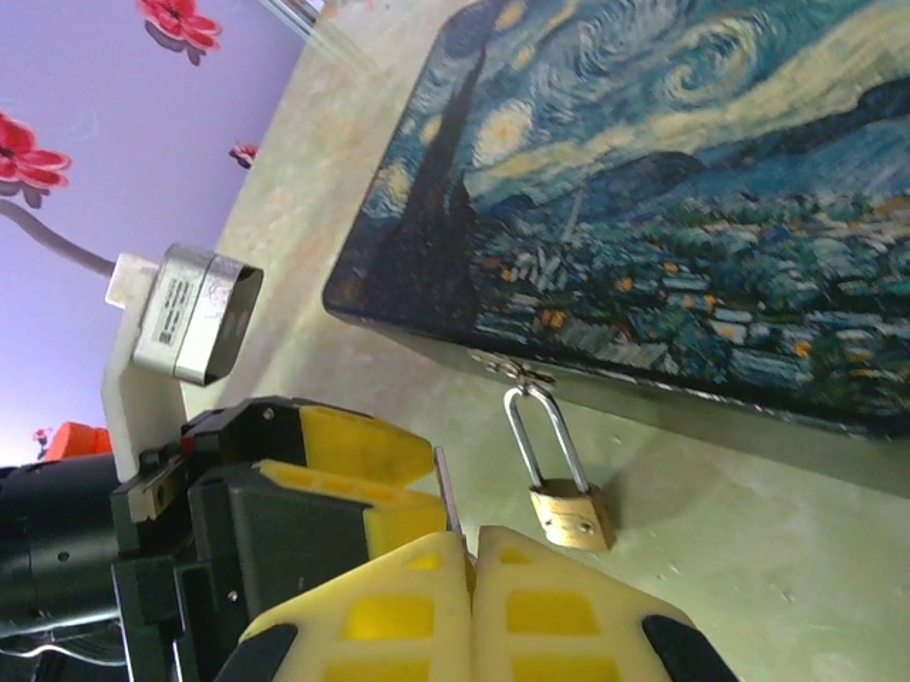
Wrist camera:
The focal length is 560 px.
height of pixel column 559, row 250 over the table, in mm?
85 mm
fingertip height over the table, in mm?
141 mm
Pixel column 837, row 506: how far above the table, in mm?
0 mm
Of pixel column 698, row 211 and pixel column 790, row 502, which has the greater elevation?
Pixel column 698, row 211
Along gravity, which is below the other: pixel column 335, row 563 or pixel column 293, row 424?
Pixel column 293, row 424
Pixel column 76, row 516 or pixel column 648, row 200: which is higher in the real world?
Pixel column 76, row 516
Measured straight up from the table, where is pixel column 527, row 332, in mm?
85 mm
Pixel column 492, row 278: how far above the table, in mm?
85 mm
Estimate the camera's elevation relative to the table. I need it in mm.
217 mm
